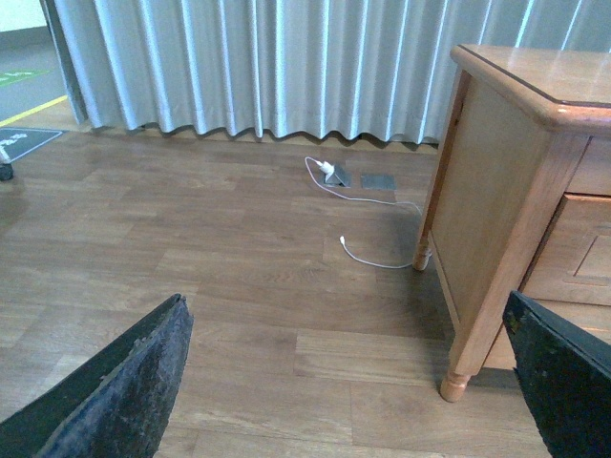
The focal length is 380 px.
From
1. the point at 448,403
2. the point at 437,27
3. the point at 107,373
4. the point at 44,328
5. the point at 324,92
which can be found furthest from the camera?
the point at 324,92

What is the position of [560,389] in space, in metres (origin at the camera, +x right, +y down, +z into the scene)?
(0.054, 0.033, 0.079)

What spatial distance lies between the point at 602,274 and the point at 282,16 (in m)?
1.378

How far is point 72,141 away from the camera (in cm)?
163.9

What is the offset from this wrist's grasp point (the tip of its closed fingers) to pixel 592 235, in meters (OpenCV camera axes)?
(0.327, -0.018, 0.341)

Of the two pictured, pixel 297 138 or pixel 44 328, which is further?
pixel 297 138

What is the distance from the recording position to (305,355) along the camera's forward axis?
761mm

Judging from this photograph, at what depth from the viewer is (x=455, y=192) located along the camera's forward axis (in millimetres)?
714

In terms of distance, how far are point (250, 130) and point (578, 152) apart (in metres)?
1.535

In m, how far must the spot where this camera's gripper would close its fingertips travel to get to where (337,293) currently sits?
0.828

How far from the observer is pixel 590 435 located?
7.3cm

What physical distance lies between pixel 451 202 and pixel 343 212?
0.520 meters

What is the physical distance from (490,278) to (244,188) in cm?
98.5

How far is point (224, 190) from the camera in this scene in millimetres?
1333

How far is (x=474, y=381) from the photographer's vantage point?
2.338ft

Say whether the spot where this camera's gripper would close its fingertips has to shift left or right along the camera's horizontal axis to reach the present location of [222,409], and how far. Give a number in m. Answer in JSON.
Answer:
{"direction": "left", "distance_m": 0.152}

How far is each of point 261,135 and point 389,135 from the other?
1.888 ft

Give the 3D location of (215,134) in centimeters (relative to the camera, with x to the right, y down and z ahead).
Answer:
(-42.3, -47.2, 178.6)

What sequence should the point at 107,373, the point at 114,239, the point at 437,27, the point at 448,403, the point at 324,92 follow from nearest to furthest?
the point at 107,373 → the point at 448,403 → the point at 114,239 → the point at 437,27 → the point at 324,92

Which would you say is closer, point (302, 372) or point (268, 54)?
point (302, 372)

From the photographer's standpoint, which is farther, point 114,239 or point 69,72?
point 69,72

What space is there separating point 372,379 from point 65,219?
995 millimetres

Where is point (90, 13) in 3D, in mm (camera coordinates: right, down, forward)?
(-836, -858, 1466)

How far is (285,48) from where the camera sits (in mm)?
1524

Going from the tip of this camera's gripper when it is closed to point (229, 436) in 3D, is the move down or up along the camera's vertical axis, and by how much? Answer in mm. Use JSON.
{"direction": "down", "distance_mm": 310}

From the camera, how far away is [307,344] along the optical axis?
0.782 meters

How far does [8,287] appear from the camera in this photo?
2.931 ft
